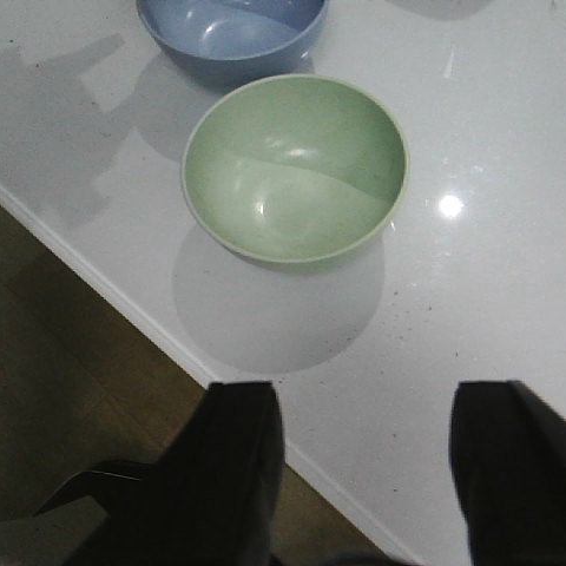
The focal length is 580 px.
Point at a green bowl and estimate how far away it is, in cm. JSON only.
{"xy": [297, 159], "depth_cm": 40.6}
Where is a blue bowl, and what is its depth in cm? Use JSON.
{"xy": [226, 41], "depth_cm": 46.3}
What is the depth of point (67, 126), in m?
0.427
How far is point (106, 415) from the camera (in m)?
1.174
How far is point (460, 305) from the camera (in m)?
0.367
